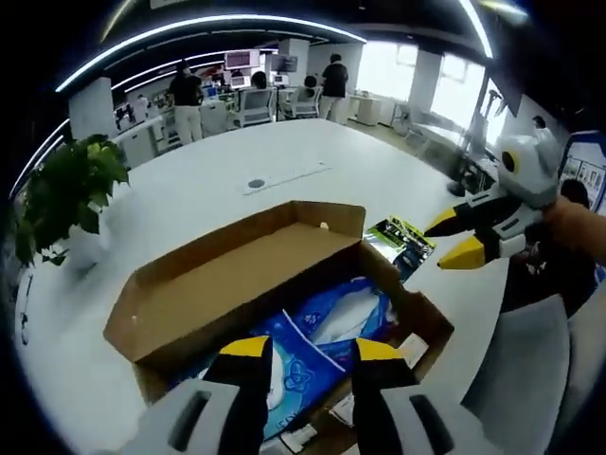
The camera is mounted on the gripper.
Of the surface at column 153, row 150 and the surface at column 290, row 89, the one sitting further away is the surface at column 290, row 89.
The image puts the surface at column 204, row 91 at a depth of 330.6 cm.
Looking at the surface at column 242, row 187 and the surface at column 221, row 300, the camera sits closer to the surface at column 221, row 300.
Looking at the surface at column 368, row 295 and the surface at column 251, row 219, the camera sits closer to the surface at column 368, row 295.
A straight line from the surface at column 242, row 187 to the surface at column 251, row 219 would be 19.4 cm long.
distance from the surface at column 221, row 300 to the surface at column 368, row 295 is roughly 16.3 cm
